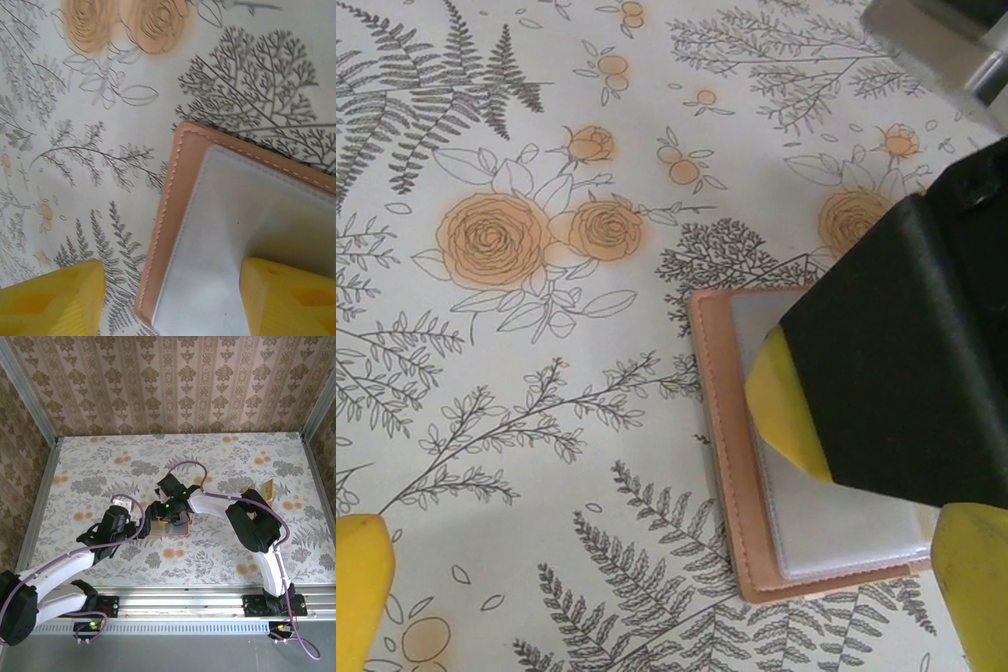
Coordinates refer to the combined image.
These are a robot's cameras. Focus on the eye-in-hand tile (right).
In the direction the gripper is pointing, how far off is the card holder seen at [720, 464]? Roughly is fine. Say it as you would aloud. -> eight centimetres
The card holder seen at [720, 464] sideways from the fingers: how far? Roughly is fine. Say it as you would aloud. -> two centimetres to the right
